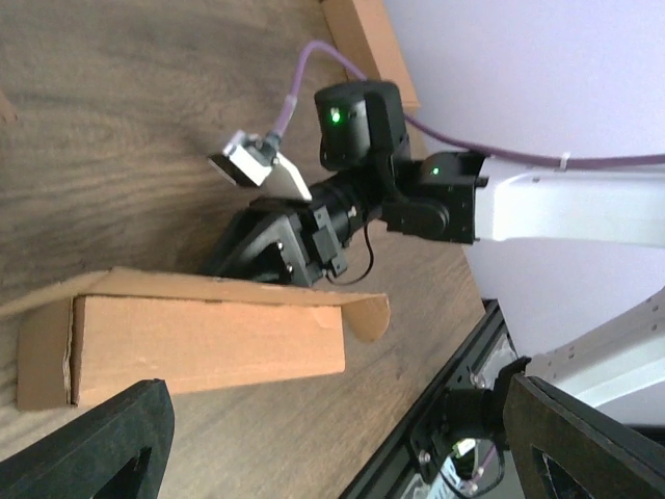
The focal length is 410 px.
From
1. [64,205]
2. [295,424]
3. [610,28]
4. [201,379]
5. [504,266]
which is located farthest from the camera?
[504,266]

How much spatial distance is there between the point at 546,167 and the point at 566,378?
0.712ft

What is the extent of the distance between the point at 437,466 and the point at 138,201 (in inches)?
17.81

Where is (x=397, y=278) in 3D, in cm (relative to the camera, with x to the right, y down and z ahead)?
(8.3, 3.4, 56.0)

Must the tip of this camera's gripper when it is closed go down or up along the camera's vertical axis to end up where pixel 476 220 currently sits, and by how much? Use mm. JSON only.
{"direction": "up", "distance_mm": 61}

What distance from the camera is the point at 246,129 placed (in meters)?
0.421

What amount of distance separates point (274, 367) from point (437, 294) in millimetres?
428

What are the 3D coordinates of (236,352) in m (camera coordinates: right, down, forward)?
(-0.058, 0.058, 0.235)

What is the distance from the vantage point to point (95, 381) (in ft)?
0.588

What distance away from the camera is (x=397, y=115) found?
33.8 centimetres

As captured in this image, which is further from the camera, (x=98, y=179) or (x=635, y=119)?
(x=635, y=119)

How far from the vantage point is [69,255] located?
0.892 ft

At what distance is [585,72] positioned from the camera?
0.614 meters

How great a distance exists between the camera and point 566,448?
7.0 cm

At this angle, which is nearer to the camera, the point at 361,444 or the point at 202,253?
the point at 202,253

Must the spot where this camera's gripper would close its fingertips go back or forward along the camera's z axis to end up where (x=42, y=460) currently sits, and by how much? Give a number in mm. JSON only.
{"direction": "back", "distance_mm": 37}

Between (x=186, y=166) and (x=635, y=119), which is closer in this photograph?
(x=186, y=166)

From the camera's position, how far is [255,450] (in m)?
0.337

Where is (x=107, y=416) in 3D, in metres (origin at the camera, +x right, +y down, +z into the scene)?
(-0.041, 0.029, 0.072)

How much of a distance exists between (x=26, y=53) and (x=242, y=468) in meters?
0.347

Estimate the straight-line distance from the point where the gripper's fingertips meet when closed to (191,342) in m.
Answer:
0.145

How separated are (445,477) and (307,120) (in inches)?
18.11

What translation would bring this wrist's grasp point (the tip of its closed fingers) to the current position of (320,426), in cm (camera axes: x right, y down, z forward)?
(-1.6, 13.4, 30.0)

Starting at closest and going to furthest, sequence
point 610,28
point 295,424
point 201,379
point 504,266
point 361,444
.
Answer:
point 201,379, point 295,424, point 361,444, point 610,28, point 504,266

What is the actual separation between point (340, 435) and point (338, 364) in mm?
155

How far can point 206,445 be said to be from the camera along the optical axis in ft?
1.010

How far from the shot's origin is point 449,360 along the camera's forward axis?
610 millimetres
